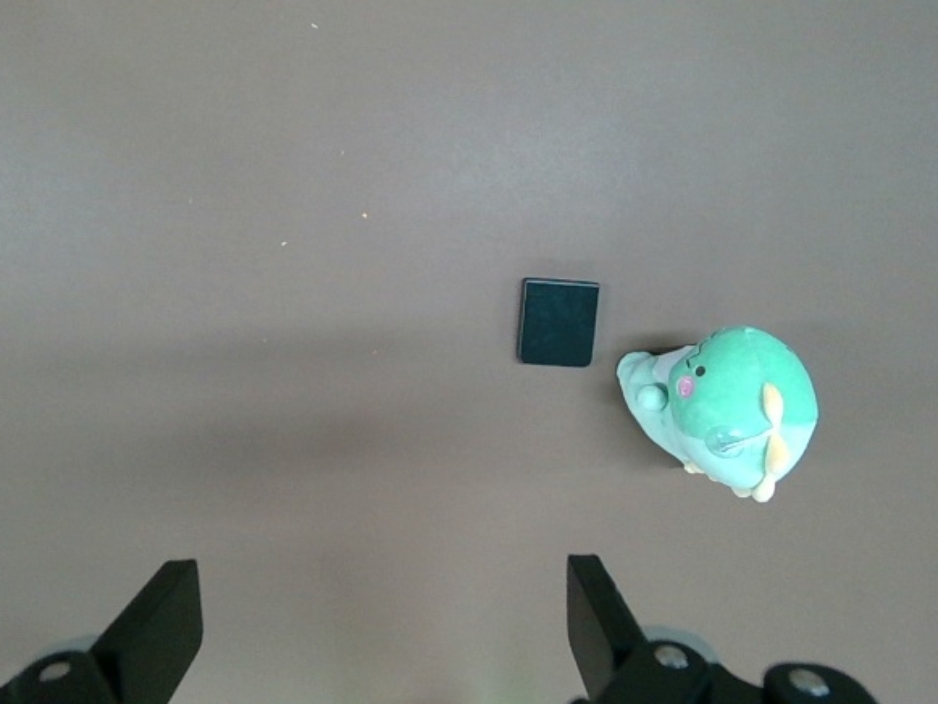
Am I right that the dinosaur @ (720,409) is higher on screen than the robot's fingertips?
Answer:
Yes.
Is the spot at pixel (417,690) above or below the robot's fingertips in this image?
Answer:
In the image, the spot at pixel (417,690) is below the robot's fingertips.
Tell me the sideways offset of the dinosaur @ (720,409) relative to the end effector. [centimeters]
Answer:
Best guess: 23.0 cm to the right.
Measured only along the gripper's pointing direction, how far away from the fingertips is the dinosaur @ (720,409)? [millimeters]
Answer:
288 mm along the approach axis.
